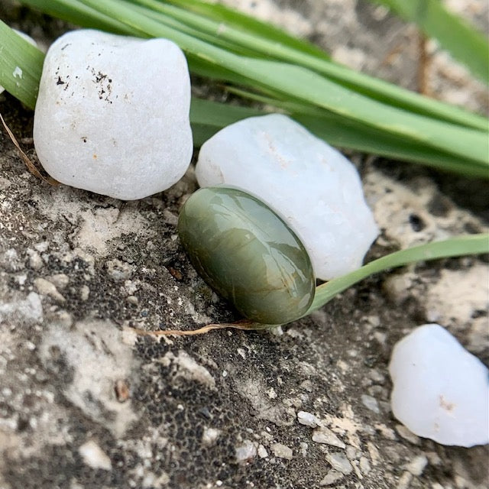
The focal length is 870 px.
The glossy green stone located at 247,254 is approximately 10 mm in width.
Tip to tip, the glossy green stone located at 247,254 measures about 17 mm.
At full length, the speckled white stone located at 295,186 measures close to 21 mm.
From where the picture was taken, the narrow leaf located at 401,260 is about 100 mm away.
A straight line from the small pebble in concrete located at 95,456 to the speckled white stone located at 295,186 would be 37 mm long.
